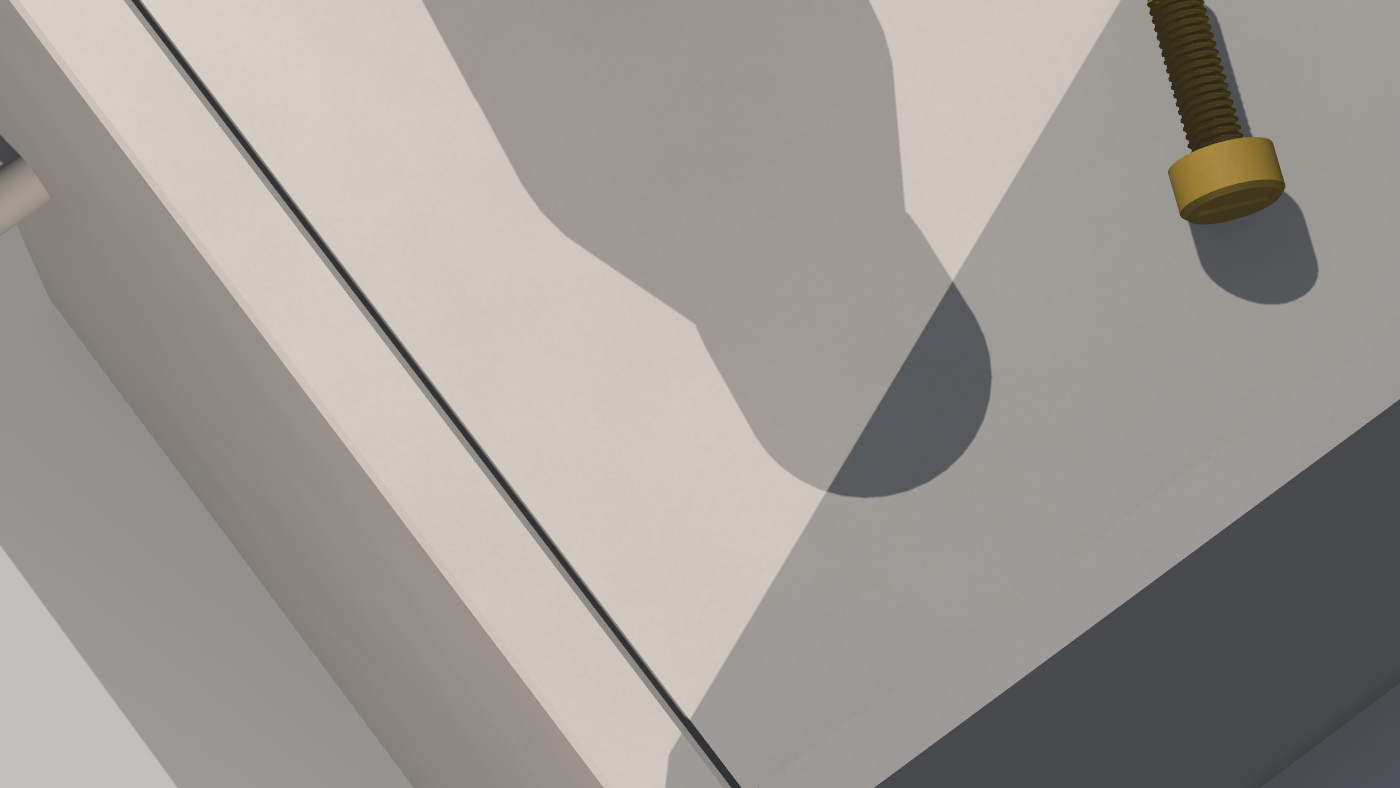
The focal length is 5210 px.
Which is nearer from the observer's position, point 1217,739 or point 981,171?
point 981,171

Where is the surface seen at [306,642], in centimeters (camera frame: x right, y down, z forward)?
(-7.7, 4.9, 102.1)

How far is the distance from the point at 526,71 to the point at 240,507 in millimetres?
230

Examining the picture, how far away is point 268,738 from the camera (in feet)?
3.349

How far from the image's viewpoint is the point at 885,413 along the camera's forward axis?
0.728 meters

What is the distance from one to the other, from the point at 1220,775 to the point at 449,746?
156 mm

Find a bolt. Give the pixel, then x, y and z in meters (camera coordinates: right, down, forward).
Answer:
(1209, 121), at (0.071, -0.038, 0.727)

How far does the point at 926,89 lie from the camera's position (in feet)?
2.431

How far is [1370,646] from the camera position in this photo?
94.2 cm

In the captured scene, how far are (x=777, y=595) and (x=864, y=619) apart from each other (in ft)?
0.041

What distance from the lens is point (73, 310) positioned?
39.67 inches

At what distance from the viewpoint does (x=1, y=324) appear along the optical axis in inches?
41.13

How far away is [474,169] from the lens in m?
0.738

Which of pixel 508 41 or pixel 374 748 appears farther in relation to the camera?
pixel 374 748

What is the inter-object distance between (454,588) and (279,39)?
0.085 m

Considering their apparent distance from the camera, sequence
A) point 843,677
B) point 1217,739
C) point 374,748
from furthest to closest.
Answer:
point 374,748
point 1217,739
point 843,677

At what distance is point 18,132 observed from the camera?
2.849 feet

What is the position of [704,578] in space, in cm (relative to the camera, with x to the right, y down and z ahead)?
(0.1, 2.6, 72.1)
